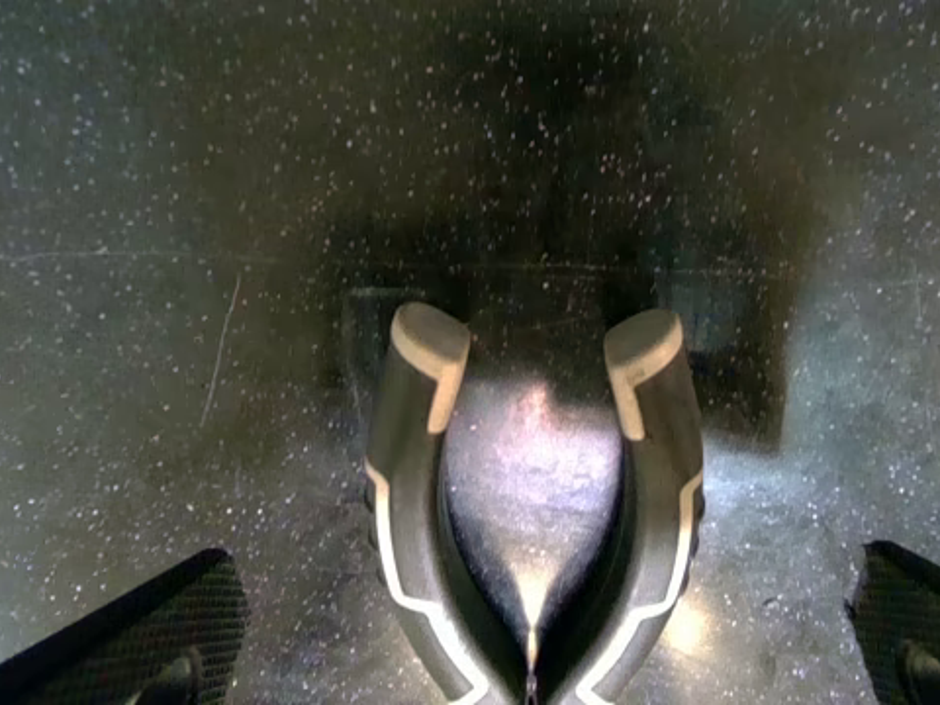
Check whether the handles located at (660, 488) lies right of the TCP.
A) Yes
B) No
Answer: A
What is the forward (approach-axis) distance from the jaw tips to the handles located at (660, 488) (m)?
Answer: 0.011 meters
